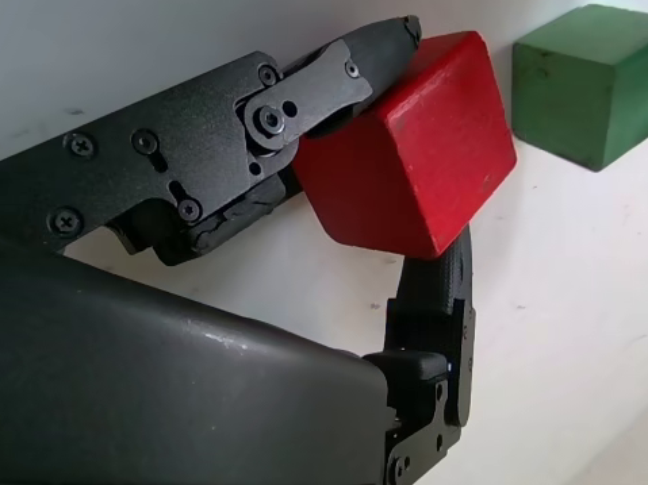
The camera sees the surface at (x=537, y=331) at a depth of 0.34 m.
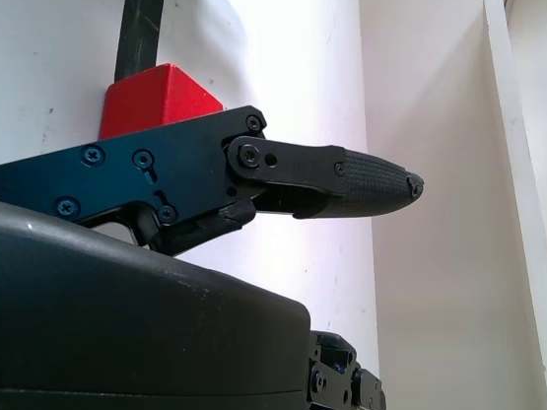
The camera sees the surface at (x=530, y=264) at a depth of 0.38 m.
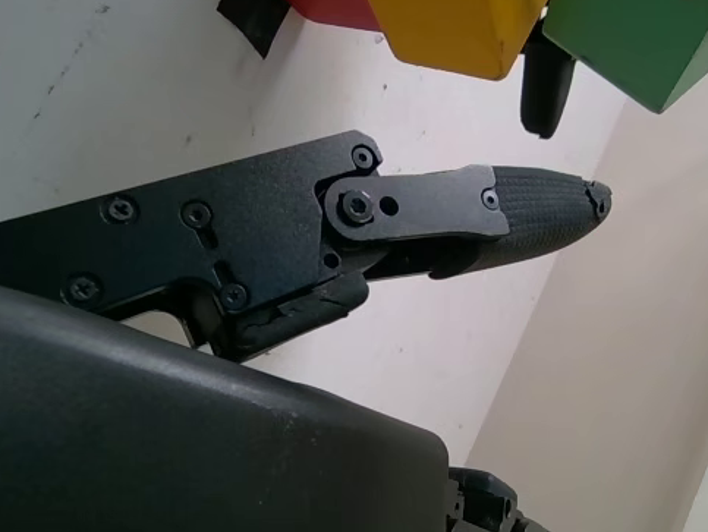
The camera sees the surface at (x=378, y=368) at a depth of 0.38 m.
